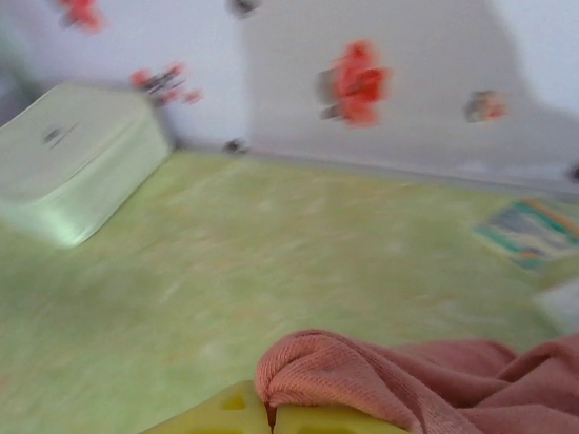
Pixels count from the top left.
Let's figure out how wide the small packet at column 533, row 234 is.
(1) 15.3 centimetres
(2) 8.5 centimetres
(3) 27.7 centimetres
(2) 8.5 centimetres
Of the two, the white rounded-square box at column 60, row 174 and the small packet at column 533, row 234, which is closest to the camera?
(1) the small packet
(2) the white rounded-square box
(1) the small packet
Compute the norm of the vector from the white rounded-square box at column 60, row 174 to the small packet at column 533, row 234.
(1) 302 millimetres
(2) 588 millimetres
(2) 588 millimetres
